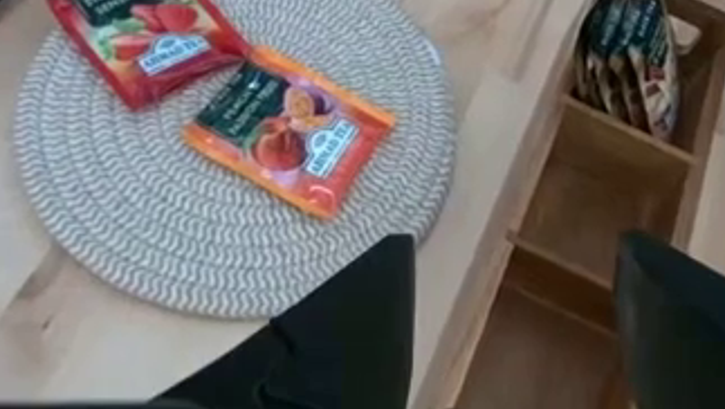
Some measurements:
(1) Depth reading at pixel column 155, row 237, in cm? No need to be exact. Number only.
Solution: 32
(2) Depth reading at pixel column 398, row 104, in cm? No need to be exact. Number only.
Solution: 36
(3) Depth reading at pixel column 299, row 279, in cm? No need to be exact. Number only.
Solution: 32
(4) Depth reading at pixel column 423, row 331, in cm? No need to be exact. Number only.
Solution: 32
